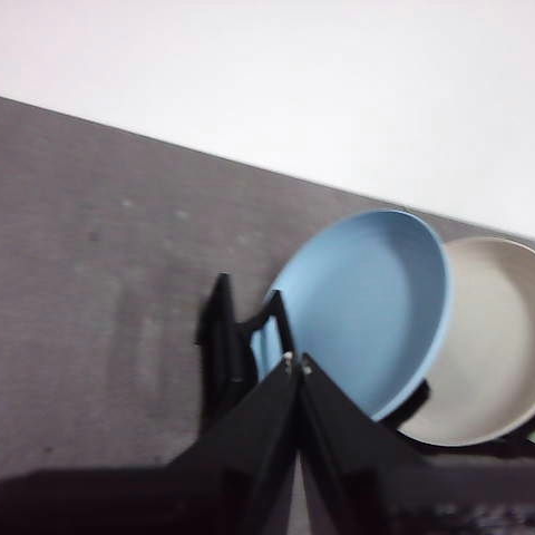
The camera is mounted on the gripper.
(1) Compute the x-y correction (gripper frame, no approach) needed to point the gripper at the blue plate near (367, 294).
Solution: Right 6.1 centimetres, down 10.3 centimetres
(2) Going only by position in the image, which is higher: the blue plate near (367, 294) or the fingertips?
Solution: The blue plate near (367, 294)
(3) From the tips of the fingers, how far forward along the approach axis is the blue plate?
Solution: 28.7 centimetres
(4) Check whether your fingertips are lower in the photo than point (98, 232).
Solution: Yes
